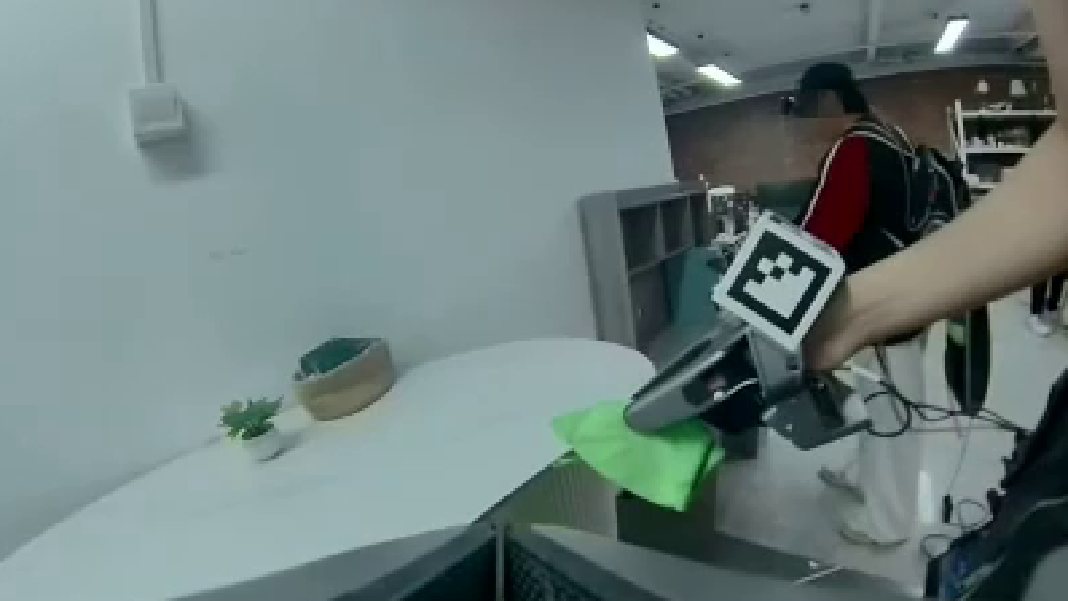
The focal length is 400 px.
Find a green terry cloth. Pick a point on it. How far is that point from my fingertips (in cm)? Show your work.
Where the fingertips would meet: pixel (518, 505), depth: about 11.0 cm
Green terry cloth: pixel (664, 470), depth: about 30.6 cm
Ahead = object depth - fingertip depth = 30.6 - 11.0 = 19.6 cm
Right of the fingertips: about 13.4 cm
Down from the fingertips: about 7.1 cm
Distance = sqrt(ahead^2 + right^2 + down^2) = sqrt(19.6^2 + 13.4^2 + 7.1^2) = 24.8 cm
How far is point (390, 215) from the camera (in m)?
0.86
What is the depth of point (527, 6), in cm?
110.5
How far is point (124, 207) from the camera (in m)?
0.53
